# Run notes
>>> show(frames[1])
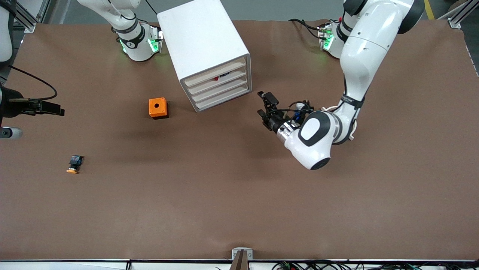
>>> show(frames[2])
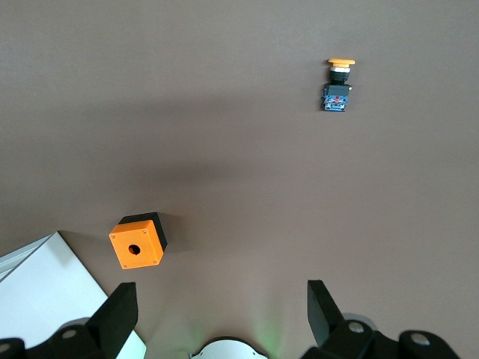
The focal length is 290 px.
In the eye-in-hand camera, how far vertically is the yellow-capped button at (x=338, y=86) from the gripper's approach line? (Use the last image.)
up 170 millimetres
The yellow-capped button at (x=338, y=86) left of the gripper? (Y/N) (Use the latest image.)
N
